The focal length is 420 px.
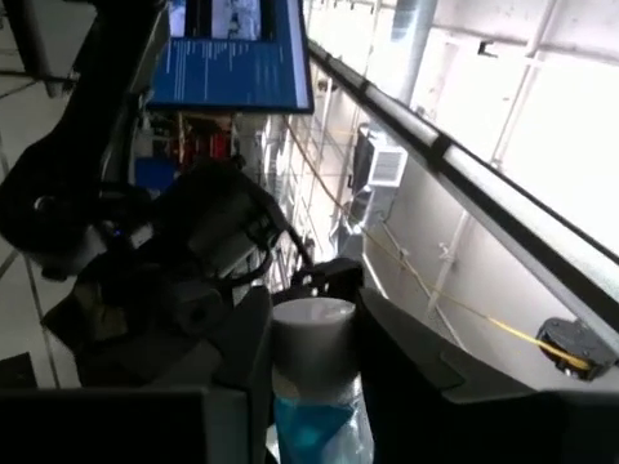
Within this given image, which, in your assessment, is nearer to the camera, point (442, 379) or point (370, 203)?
point (442, 379)

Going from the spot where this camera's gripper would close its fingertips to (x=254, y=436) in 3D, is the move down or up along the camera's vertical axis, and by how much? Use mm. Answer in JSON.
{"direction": "down", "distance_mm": 17}

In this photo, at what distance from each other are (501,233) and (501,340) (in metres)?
1.583

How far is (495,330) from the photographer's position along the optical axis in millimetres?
2889

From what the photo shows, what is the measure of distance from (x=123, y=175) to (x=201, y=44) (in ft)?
2.122

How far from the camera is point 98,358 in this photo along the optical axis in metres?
0.135

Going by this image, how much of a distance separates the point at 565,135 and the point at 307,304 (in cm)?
247.2

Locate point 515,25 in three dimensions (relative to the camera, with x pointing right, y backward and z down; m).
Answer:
(1.159, -2.466, -1.173)

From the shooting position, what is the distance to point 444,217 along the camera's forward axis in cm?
340.4

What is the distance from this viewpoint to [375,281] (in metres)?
4.746

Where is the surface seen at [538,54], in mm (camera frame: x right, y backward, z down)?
(1204, -2312, -938)

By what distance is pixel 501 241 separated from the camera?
154.5 cm

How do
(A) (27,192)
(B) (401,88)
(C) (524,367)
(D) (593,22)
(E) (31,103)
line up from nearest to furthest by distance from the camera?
(A) (27,192) < (D) (593,22) < (C) (524,367) < (E) (31,103) < (B) (401,88)

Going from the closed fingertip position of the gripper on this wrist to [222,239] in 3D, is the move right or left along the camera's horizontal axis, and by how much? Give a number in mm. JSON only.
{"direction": "left", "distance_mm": 53}

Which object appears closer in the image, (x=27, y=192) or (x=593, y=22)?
(x=27, y=192)

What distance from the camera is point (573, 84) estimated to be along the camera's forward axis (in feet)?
6.959

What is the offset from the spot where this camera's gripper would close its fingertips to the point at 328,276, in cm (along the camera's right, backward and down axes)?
(0.7, -9.3, 0.3)

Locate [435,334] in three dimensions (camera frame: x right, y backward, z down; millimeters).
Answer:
(23, -79, 19)

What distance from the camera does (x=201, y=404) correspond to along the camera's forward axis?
0.039m

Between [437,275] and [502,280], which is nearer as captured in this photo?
[502,280]

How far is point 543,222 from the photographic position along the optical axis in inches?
54.02

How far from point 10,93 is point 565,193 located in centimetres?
326.7

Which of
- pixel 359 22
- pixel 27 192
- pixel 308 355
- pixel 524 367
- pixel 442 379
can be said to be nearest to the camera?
pixel 442 379

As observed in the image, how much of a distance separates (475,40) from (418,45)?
62.8 cm

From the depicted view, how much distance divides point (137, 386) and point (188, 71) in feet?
2.550

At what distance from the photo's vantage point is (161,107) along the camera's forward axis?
0.762 m

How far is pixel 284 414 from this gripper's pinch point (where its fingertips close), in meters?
0.028
